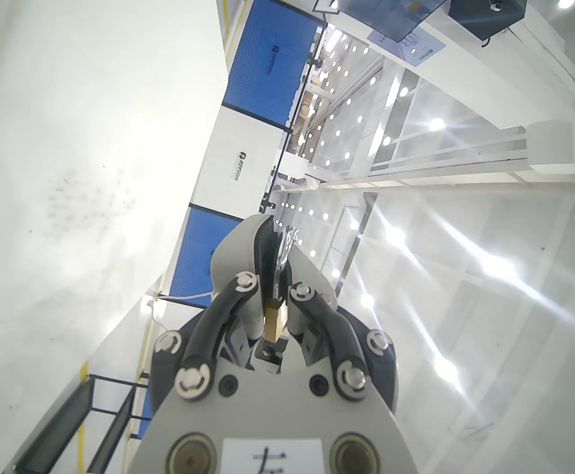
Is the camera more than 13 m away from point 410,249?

Nope

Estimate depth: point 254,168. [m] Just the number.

3.10

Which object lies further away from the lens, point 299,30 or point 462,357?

point 462,357

